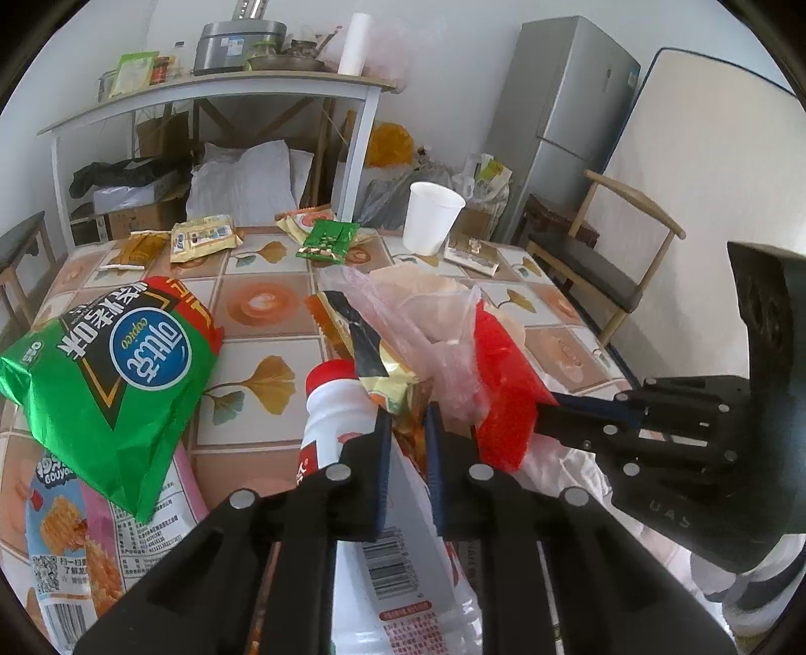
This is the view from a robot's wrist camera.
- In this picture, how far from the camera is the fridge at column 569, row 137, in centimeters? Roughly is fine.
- 126 centimeters
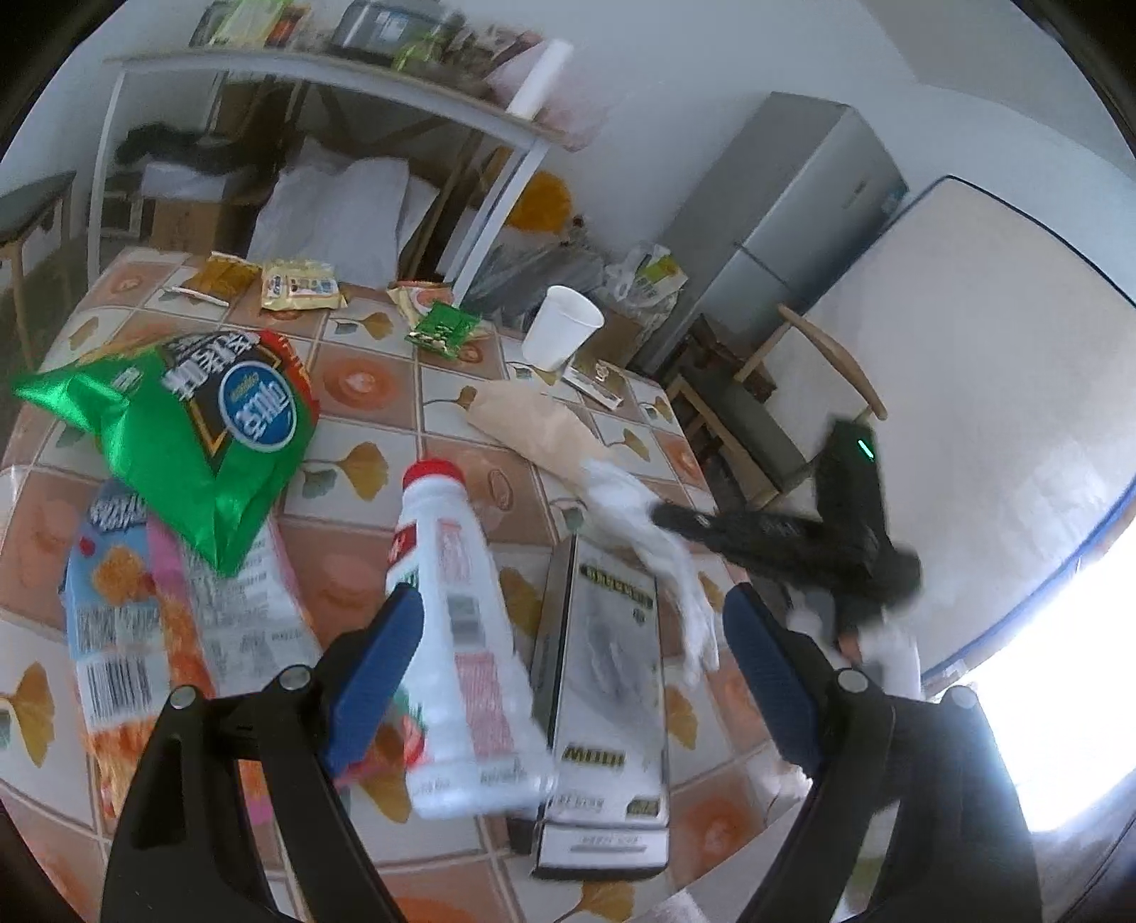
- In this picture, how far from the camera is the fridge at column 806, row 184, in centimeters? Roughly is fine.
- 126 centimeters
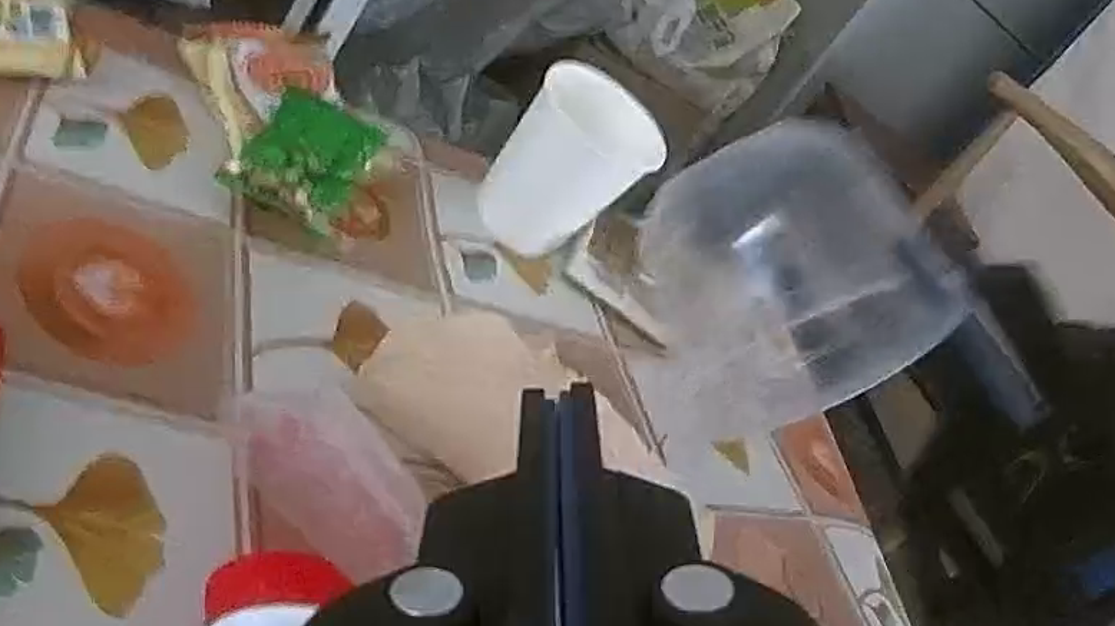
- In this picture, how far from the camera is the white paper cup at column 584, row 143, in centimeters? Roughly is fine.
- 41 centimeters
